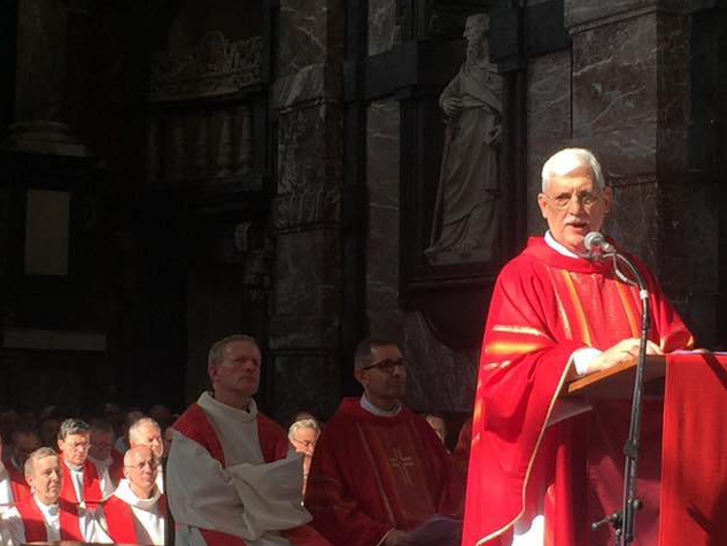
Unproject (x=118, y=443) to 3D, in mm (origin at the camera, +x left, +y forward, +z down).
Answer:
(1635, 11258, 1136)

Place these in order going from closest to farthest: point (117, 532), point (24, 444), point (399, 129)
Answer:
point (117, 532)
point (24, 444)
point (399, 129)

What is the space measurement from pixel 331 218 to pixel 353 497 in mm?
6571

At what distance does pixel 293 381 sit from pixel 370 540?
684cm

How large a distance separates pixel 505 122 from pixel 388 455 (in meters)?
4.67

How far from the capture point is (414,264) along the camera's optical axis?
12024 mm

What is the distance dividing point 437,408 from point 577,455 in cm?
699

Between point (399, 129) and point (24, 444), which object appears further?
point (399, 129)

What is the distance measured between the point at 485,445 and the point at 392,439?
1.99 m

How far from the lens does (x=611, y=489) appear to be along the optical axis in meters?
4.47

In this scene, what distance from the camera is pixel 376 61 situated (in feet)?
41.0

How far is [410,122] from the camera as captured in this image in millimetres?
12118

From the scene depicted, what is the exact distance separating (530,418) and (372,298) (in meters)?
8.26

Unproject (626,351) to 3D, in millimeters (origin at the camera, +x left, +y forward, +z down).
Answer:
(-623, 4011, 185)

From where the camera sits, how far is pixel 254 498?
6.17 m

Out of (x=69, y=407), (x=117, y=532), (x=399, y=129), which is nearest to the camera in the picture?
(x=117, y=532)

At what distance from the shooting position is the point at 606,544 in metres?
4.52

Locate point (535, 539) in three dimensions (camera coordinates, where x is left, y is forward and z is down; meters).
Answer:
(-0.46, 4.57, 0.72)

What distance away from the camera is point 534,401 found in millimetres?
4315

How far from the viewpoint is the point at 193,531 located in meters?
6.10

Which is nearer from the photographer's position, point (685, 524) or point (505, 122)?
point (685, 524)

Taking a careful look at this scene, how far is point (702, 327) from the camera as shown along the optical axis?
9054mm

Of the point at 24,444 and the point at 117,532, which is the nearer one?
the point at 117,532
